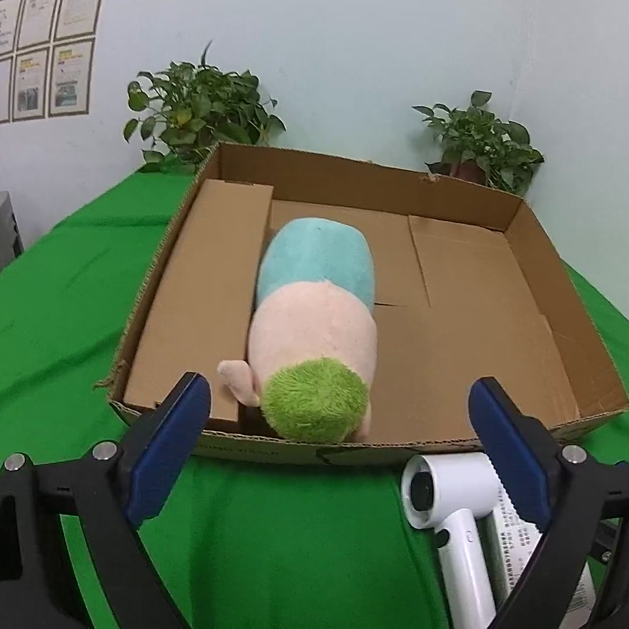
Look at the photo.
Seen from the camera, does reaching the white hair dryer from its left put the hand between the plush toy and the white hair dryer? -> yes
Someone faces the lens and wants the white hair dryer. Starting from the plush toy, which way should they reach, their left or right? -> left
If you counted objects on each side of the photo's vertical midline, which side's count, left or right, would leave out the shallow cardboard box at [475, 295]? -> left
